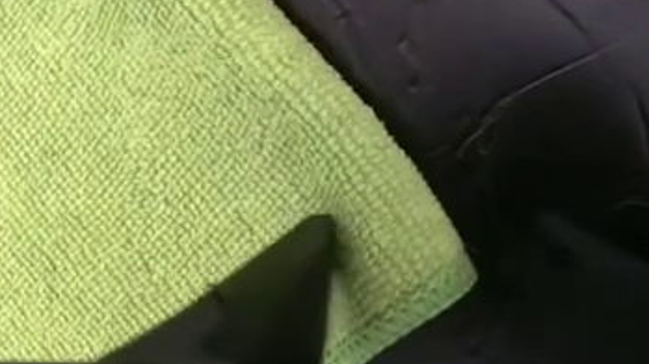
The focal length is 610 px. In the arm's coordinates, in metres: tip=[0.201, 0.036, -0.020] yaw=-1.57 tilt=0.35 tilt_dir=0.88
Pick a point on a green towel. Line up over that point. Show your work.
Green towel: at (66, 123)
Going straight down, the gripper lands at: (427, 238)
Gap right in the picture ≈ -0.068 m
Gap up in the picture ≈ 0.020 m
Picture right, in the arm's axes = (cos(yaw), sin(yaw)) = (cos(-1.57), sin(-1.57)) = (0.001, -1.000)
Picture up, in the arm's axes = (-sin(yaw), cos(yaw)) = (1.000, 0.001)
Move = gap right * picture right + gap up * picture up = -0.068 * (0.001, -1.000) + 0.020 * (1.000, 0.001) = (0.020, 0.068) m
Goal = tip + move = (0.201, 0.036) + (0.020, 0.068) = (0.221, 0.104) m
Distance to move = sqrt(0.020^2 + 0.068^2) = 0.071 m
Already lined up (within 0.02 m)? 0.071 >= 0.02, so no
